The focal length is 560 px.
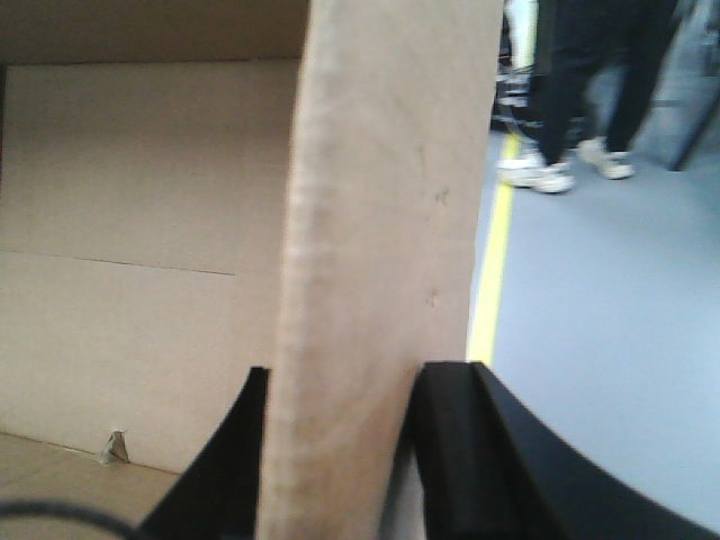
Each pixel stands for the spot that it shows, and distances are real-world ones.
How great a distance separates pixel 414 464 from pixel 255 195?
256 mm

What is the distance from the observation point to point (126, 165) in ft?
1.213

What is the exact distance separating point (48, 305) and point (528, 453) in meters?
0.384

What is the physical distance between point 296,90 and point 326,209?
28.1 cm

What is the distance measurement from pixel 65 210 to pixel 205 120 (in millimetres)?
119

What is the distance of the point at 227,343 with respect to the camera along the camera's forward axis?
0.341 meters

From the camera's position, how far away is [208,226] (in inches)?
13.74

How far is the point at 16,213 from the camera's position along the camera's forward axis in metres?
0.397

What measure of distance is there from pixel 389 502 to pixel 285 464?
1.62 inches

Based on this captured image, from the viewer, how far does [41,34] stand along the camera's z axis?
0.331 metres

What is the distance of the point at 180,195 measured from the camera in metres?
0.356

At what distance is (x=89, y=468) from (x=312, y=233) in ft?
1.120

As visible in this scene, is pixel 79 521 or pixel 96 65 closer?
pixel 79 521

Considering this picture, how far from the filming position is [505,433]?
3.28 inches

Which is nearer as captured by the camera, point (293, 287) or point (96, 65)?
point (293, 287)

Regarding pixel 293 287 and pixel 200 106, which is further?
pixel 200 106

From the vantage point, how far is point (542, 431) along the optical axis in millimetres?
86

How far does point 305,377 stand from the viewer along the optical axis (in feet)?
0.228

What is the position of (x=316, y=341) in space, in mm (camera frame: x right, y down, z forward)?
(-6, 11, 71)

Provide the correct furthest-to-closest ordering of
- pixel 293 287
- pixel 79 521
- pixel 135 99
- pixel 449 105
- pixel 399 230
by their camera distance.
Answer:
pixel 135 99 > pixel 79 521 > pixel 449 105 > pixel 399 230 > pixel 293 287

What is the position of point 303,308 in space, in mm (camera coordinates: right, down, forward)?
(-7, 7, 70)

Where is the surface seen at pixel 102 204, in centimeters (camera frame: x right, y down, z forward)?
(-17.0, -3.1, 37.4)

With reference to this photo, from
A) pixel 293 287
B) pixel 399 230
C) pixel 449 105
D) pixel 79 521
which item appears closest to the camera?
pixel 293 287
